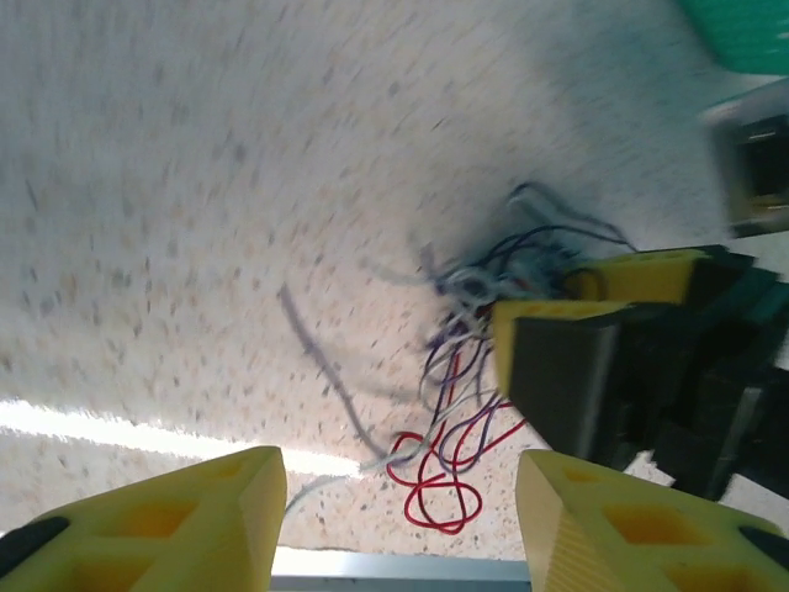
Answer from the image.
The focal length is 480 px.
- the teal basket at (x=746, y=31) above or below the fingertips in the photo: Above.
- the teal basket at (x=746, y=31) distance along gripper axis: 23 centimetres.
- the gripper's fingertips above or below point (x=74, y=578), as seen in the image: Above.
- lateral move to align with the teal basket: Right 19 centimetres.
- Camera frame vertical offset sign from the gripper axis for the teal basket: Up.
